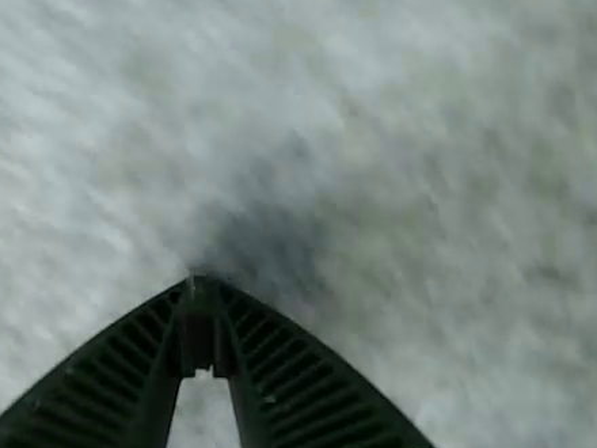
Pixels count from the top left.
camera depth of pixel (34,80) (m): 0.097
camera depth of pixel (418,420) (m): 0.148
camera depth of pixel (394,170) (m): 0.112
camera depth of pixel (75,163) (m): 0.105
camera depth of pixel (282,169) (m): 0.109
